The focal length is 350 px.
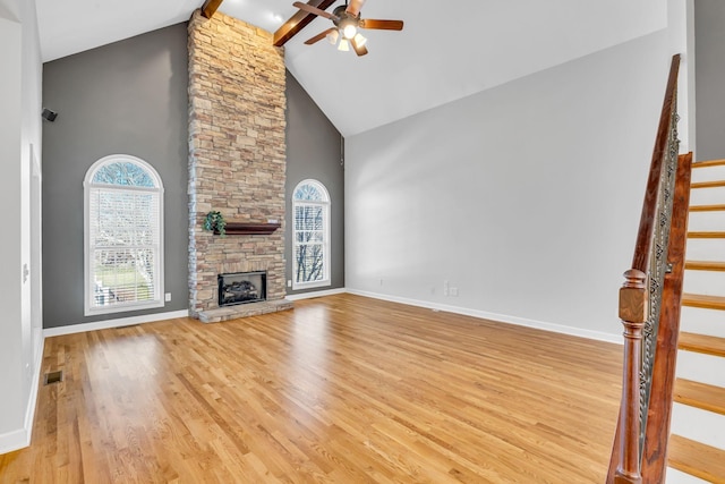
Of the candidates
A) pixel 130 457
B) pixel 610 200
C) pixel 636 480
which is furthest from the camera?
pixel 610 200

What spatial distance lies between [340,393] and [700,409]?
2259 millimetres

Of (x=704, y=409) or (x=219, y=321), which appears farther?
(x=219, y=321)

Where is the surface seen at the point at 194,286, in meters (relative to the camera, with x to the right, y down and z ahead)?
(-2.70, 0.71, 5.68)

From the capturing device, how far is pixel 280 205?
6.63m

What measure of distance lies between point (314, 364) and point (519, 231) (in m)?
3.38

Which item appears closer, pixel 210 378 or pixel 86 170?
pixel 210 378

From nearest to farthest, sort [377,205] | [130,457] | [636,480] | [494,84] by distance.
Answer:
[636,480]
[130,457]
[494,84]
[377,205]

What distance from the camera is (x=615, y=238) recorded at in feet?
13.7

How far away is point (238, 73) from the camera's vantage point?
6066 mm

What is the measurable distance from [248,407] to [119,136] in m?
4.62

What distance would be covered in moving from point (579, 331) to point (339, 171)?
5524 mm

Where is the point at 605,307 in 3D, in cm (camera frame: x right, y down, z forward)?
(292, 79, 426)

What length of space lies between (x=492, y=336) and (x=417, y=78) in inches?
165

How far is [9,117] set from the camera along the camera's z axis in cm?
225

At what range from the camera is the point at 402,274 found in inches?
266

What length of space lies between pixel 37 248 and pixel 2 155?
88.2 inches

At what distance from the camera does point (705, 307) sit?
6.21ft

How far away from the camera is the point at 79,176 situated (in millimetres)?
4895

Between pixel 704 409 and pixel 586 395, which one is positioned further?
pixel 586 395

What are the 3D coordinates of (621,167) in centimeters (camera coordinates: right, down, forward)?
(303, -87, 414)

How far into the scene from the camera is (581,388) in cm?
303

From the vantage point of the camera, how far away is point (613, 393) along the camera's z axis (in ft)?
9.54
